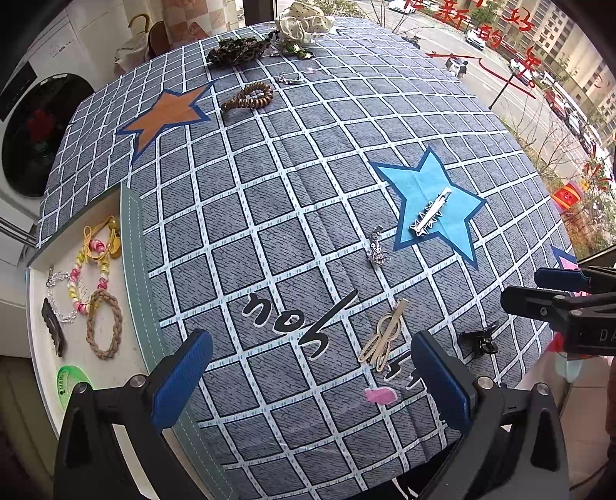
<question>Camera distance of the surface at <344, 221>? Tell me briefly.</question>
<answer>Around 19.0 centimetres.</answer>
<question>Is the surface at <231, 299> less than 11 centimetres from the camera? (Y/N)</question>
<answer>N</answer>
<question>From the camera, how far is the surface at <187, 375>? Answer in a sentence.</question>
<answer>The surface at <187, 375> sits about 7.8 centimetres away.</answer>
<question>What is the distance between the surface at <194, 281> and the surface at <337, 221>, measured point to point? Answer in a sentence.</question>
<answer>My estimate is 12.4 centimetres.</answer>
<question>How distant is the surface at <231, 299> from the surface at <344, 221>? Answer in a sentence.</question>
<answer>The distance is about 10.7 centimetres.</answer>
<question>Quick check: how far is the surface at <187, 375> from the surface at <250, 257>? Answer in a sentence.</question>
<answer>My estimate is 11.2 centimetres.</answer>
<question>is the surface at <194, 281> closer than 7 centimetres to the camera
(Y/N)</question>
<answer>N</answer>
